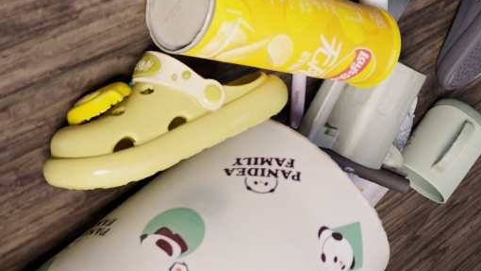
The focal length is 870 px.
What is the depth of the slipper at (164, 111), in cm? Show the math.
Opposite edges: (48, 184), (275, 76)
Physical size across the line of sight ≈ 18.3 cm
Size in pixels = √((275 − 48)² + (184 − 76)²) = 251 px
Distance from the camera = focal length × physical size ÷ size in pixels = 870 × 18.3 ÷ 251 = 63.4 cm
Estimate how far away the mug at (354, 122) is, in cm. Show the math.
Opposite edges: (402, 63), (353, 160)
Physical size across the line of sight ≈ 10.4 cm
Size in pixels = √((402 − 353)² + (160 − 63)²) = 109 px
Distance from the camera = focal length × physical size ÷ size in pixels = 870 × 10.4 ÷ 109 = 83.0 cm
